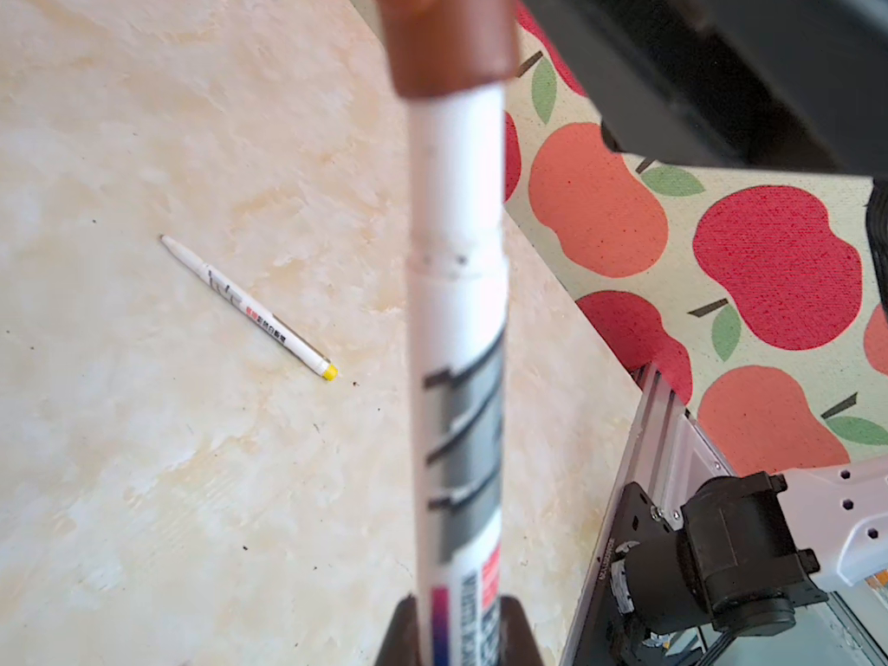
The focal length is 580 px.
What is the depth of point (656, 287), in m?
0.701
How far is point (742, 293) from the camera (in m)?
0.663
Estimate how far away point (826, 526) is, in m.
0.364
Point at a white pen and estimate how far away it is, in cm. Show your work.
Pixel: (187, 257)
Opposite edges: (162, 234), (335, 377)
Size in the image = √((335 - 162)² + (377 - 234)²) = 224 px
Actual size ≈ 13.2 cm
Depth = focal length × actual size / size in the image = 580 × 13.2 / 224 = 34.2 cm
